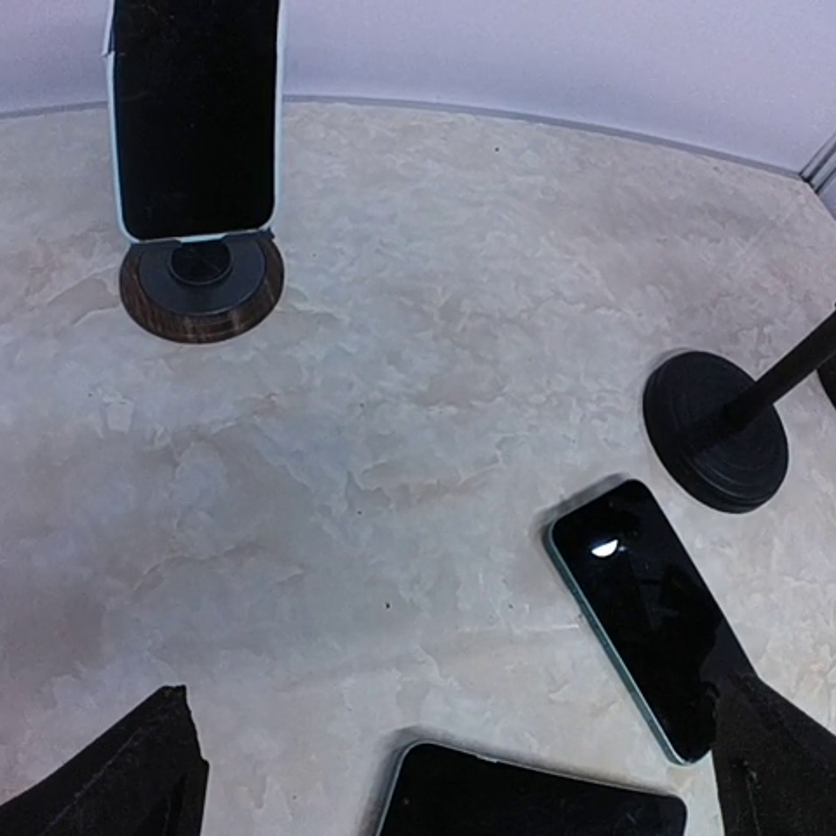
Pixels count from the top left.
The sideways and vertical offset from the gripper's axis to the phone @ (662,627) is 10.7 cm right and 13.4 cm down.
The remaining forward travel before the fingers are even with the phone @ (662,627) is 14.9 cm.
